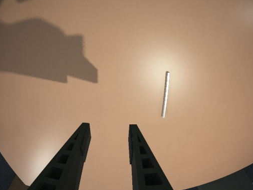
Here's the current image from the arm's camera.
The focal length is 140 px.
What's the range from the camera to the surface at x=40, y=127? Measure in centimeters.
Approximately 21.5 centimeters.
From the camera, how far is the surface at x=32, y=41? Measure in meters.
0.154 meters from the camera.
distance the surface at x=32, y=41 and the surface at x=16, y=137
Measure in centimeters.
Best guess: 21.2 centimeters.
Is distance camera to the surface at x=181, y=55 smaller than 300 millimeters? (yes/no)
yes
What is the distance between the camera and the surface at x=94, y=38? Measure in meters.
Close to 0.161 meters.
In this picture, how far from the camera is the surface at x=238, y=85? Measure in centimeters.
Maybe 20.1 centimeters.
